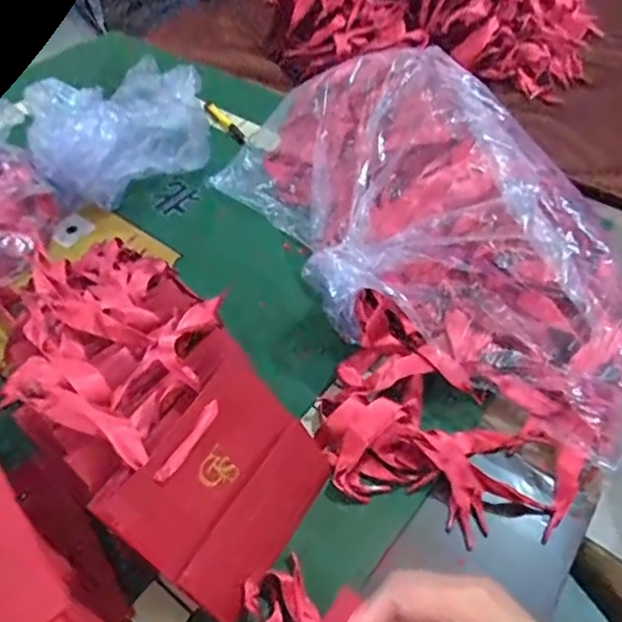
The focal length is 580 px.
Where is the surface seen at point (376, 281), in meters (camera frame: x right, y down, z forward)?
(0.054, -0.024, 0.482)

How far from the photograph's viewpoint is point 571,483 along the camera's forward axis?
1.495 ft

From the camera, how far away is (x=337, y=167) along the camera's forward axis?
612 mm

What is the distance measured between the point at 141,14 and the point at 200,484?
130.7 cm

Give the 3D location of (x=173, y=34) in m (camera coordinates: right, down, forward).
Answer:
(-0.329, -0.659, 1.387)

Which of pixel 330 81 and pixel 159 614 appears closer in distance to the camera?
pixel 159 614

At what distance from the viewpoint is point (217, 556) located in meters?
0.39

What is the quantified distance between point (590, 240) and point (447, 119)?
163mm

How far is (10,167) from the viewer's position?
0.62 metres

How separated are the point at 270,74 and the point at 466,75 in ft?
1.44

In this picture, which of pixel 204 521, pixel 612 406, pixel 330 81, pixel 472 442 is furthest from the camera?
pixel 330 81

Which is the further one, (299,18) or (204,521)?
(299,18)

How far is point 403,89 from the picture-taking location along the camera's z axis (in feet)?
1.94

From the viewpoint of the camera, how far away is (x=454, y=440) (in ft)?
1.57

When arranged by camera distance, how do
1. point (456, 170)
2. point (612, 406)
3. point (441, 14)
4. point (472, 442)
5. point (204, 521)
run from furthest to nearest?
point (441, 14)
point (456, 170)
point (472, 442)
point (612, 406)
point (204, 521)

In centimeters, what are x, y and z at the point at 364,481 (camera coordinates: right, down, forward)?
(4.4, 13.8, 47.3)

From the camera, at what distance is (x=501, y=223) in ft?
1.58

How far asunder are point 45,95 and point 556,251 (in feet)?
1.92

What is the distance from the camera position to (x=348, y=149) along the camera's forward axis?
0.62m

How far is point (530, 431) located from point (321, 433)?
17.2 cm

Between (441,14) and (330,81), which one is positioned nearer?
(330,81)

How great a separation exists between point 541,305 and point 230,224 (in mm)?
359

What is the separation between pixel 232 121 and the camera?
31.12 inches
